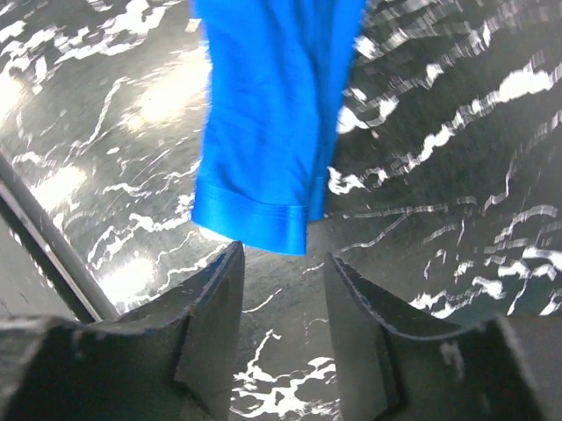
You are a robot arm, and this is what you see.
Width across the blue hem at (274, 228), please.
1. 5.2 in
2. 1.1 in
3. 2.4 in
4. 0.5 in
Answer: 2.
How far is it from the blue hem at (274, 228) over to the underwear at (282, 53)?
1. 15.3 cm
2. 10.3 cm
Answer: 2.
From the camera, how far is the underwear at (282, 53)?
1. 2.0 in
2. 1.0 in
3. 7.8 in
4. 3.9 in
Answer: 3.
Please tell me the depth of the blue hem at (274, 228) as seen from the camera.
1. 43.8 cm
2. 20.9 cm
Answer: 2.
